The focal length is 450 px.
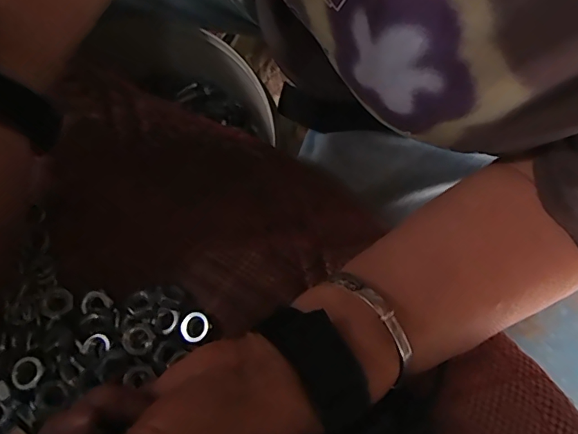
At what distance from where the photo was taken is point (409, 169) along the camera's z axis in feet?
1.187

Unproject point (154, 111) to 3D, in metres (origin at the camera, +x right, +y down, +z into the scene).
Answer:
(-0.099, -0.078, 0.337)

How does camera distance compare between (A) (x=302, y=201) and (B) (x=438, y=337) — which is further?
(A) (x=302, y=201)

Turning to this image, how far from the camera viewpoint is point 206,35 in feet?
1.539

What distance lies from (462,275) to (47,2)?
0.818ft

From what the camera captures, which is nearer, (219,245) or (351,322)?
(351,322)

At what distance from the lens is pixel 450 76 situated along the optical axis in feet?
0.738

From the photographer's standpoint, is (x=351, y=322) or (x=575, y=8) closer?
(x=575, y=8)

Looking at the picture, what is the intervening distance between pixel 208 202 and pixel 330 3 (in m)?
0.135

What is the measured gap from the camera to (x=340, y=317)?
214mm

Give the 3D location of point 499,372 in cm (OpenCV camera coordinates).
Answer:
(11.2, 8.3, 24.0)

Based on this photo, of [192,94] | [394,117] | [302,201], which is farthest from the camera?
[192,94]

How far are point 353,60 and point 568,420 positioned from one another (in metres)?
0.219

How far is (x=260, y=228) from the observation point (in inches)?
11.10

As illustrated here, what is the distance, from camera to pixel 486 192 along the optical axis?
0.845ft

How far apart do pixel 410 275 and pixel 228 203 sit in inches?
4.79

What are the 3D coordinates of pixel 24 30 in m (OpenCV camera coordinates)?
(-0.127, -0.090, 0.220)

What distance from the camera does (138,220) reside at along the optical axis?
0.269 meters

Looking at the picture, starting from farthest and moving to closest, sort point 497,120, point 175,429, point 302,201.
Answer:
point 302,201 → point 497,120 → point 175,429

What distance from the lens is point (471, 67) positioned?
21.5 cm

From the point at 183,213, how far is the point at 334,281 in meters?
0.106

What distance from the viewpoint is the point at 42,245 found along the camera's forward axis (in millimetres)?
257

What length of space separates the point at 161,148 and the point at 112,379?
0.147 meters
